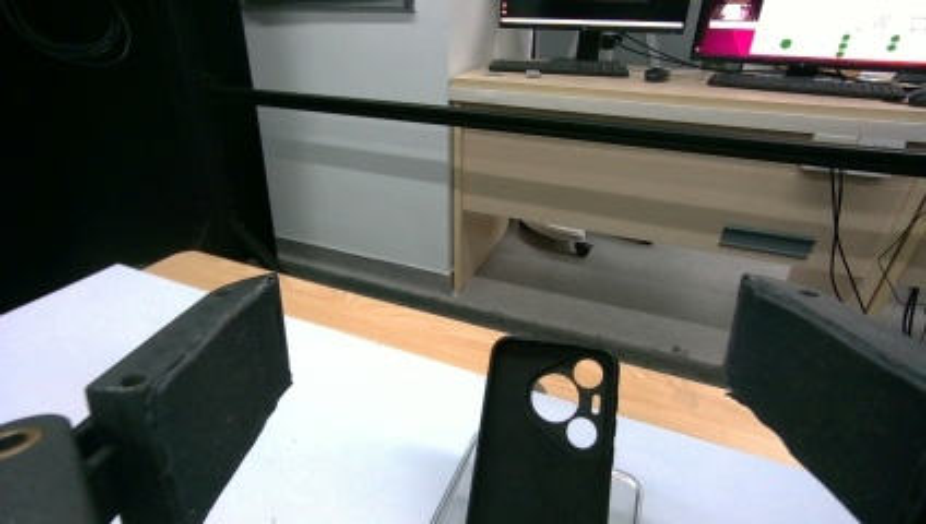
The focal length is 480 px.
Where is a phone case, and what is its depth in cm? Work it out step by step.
Position in the image: (542, 444)
Edge pixels: (479, 429), (611, 441)
Size in the image = √((611 - 479)² + (441 - 429)²) = 133 px
Real size ≈ 7.8 cm
Distance = focal length × real size / size in the image = 480 × 7.8 / 133 = 28.2 cm
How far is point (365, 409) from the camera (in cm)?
40.6
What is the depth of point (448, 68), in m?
1.368
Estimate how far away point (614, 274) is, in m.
1.897
